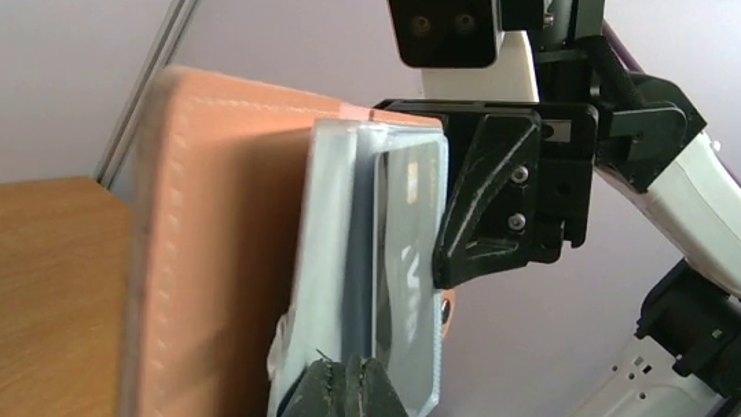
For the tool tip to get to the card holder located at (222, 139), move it 1.9cm left, 4.4cm up and 0.6cm forward.
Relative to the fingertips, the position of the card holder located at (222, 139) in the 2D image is higher.
